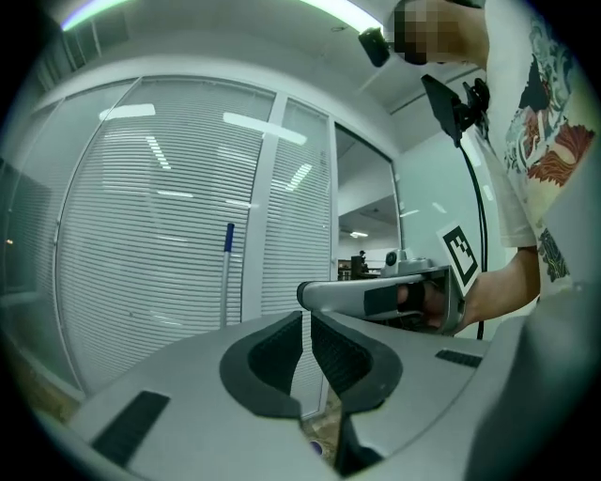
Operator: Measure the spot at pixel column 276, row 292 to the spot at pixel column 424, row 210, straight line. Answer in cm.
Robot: 146.2 cm
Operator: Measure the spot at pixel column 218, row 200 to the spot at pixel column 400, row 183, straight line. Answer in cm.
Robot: 171.5 cm
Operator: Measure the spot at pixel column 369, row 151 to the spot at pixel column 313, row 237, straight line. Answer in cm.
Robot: 129.5 cm
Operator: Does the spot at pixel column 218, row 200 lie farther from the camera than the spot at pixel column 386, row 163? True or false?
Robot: false
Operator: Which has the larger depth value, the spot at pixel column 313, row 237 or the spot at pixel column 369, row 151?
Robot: the spot at pixel column 369, row 151
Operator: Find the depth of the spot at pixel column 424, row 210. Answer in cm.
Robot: 109.9 cm
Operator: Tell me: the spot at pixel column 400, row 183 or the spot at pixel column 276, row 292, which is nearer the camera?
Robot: the spot at pixel column 276, row 292
